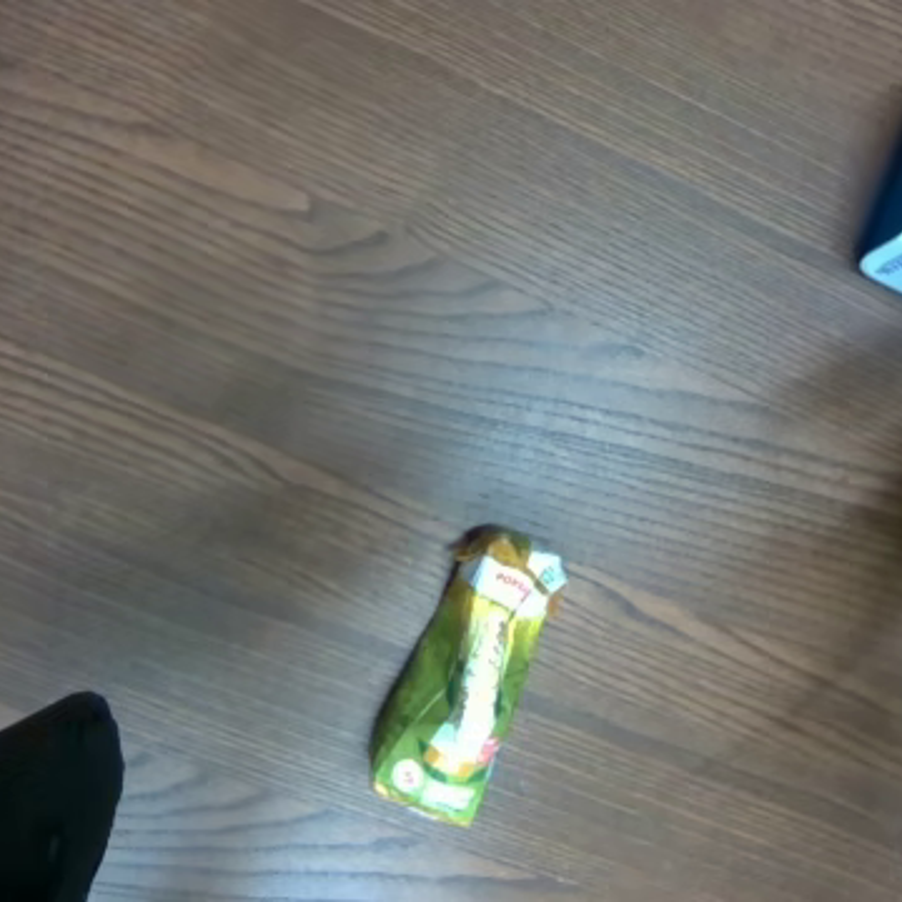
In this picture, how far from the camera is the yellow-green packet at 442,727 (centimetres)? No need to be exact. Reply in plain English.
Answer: Looking through the camera, the yellow-green packet at 442,727 is about 38 cm away.
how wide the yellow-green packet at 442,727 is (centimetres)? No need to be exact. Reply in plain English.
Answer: The width across the yellow-green packet at 442,727 works out to 6 cm.
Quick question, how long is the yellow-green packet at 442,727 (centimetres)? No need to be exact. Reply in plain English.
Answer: Measured along its longest side, the yellow-green packet at 442,727 is about 14 cm.
